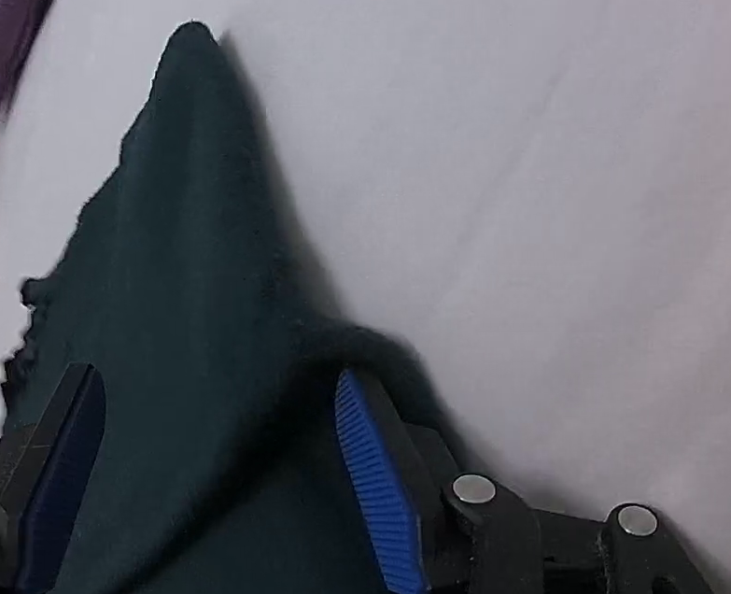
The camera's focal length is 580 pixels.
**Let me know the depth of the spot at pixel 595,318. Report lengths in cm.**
About 10.4 cm

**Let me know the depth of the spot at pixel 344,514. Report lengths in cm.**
About 13.5 cm

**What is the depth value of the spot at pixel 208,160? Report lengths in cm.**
About 18.3 cm

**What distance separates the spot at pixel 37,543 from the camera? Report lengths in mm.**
About 68 mm

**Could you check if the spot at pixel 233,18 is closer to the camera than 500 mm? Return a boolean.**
True

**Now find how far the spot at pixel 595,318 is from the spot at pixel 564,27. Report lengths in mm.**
About 61 mm

